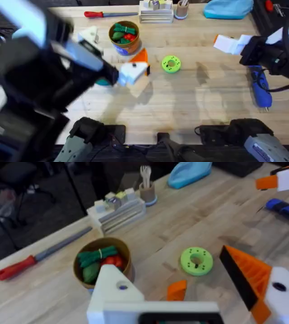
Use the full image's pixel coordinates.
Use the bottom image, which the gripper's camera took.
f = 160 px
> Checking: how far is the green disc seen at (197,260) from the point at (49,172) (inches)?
121.4in
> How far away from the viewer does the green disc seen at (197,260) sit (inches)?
18.7in
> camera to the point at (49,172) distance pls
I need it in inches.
107.0in
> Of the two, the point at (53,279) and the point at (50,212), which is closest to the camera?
the point at (53,279)
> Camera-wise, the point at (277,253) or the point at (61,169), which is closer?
the point at (277,253)
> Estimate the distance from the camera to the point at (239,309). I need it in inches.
15.1in
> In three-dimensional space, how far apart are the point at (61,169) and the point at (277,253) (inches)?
129.8in
